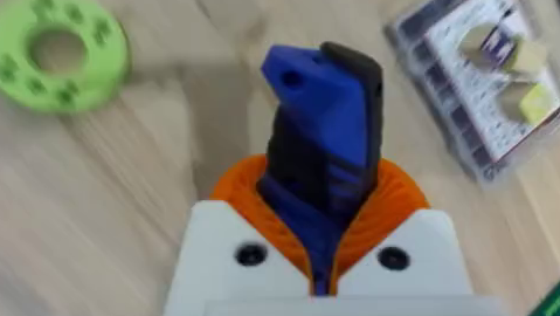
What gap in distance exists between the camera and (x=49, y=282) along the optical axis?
354 mm

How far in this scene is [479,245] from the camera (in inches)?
18.69

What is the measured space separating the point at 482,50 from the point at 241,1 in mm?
206

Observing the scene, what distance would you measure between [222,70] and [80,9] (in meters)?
0.11

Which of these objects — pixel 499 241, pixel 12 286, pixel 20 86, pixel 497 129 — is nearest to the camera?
pixel 20 86

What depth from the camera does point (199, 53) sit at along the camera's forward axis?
1.135ft

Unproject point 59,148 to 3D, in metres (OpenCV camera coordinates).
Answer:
(-0.166, -0.008, 0.333)

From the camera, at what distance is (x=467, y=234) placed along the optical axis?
46.5cm

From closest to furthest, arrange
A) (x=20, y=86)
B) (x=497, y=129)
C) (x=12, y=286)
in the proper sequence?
(x=20, y=86), (x=12, y=286), (x=497, y=129)

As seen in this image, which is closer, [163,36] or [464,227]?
[163,36]

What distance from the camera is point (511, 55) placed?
0.35 meters

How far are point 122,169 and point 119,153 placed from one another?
0.01m

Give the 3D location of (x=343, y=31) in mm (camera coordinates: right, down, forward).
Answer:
(57, -114, 376)

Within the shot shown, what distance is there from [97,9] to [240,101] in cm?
12.5

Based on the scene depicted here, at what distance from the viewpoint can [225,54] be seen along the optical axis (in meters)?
0.35

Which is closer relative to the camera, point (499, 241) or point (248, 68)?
point (248, 68)

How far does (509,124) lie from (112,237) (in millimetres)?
374

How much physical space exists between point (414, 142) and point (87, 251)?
0.31 meters

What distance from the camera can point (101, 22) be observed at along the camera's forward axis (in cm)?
30.5

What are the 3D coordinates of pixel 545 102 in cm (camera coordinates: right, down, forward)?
(24.2, -5.1, 37.3)

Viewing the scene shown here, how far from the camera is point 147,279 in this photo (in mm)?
375

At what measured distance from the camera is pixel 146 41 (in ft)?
1.10
